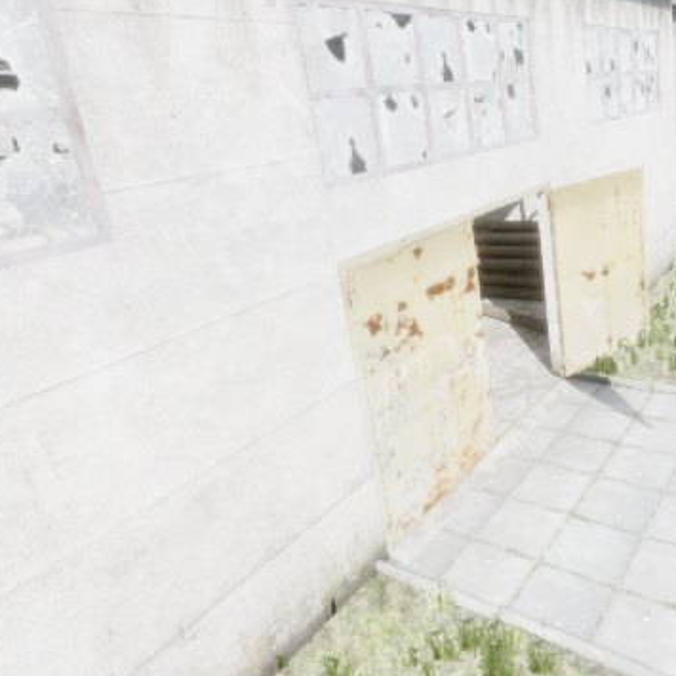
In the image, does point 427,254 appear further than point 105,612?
Yes

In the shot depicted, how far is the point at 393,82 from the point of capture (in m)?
23.0

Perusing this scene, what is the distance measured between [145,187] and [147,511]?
2.81 m

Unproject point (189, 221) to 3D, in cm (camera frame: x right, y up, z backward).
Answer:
(-131, 108, -576)

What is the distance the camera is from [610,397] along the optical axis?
11047 millimetres

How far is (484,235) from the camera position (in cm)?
1771

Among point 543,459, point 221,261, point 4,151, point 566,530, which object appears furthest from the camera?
point 4,151

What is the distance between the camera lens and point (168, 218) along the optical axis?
562cm

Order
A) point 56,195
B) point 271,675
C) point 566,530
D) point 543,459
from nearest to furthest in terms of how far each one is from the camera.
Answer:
point 271,675 → point 566,530 → point 543,459 → point 56,195

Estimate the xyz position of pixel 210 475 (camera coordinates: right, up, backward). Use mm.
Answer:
(-1152, -1264, -6295)

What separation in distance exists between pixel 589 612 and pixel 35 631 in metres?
5.34

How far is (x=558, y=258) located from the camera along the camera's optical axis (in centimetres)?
1112

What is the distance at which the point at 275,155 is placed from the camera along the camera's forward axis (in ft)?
20.7

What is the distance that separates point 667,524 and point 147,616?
6.18 meters

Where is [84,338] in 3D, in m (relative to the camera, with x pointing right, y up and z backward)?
(-1.95, 0.04, -5.29)

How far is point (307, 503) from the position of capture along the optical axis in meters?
7.26

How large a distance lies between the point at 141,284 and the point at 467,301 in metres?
5.10

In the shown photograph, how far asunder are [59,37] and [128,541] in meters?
4.13

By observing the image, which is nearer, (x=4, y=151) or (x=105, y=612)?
(x=105, y=612)

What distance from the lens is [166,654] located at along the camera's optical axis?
6225 millimetres

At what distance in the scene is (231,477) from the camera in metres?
6.47

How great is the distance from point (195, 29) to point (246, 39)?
557 mm

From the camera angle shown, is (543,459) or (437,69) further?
(437,69)
